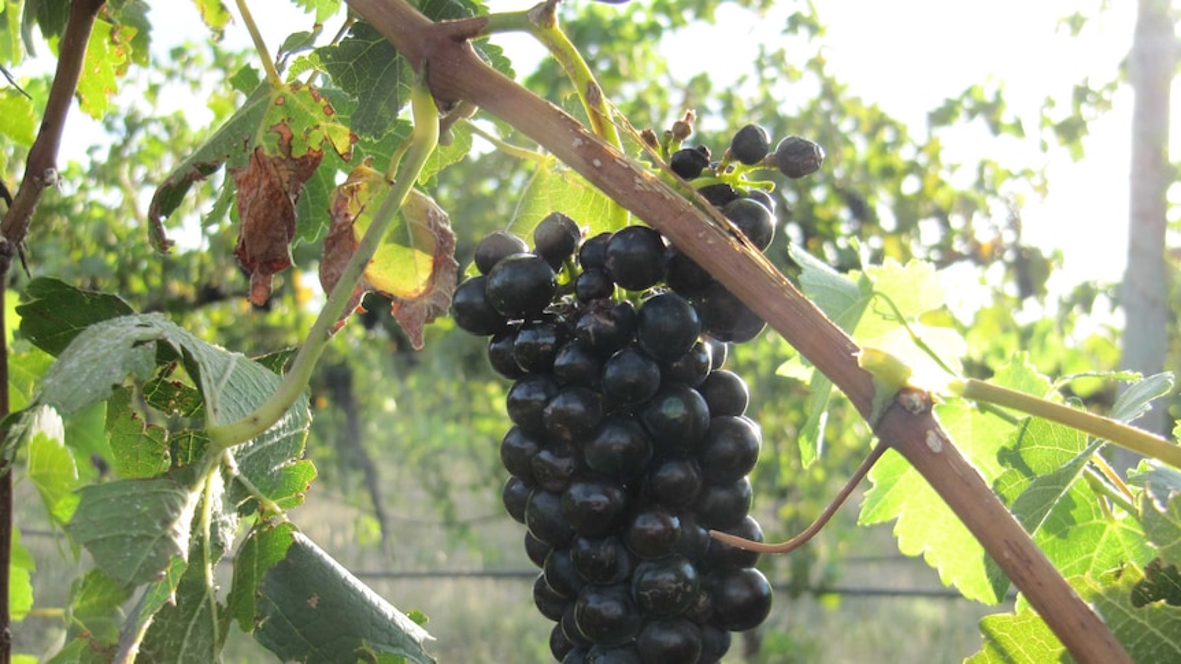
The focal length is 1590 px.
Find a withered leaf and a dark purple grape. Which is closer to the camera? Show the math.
Withered leaf: pixel (398, 253), depth ≈ 37.3 cm
Dark purple grape: pixel (521, 285), depth ≈ 32.8 cm
Depths: 32.8 < 37.3
Answer: dark purple grape
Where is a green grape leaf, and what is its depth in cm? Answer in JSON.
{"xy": [935, 514], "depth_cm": 41.8}
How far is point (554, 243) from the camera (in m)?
0.341
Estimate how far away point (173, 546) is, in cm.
28.7
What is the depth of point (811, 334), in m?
0.281
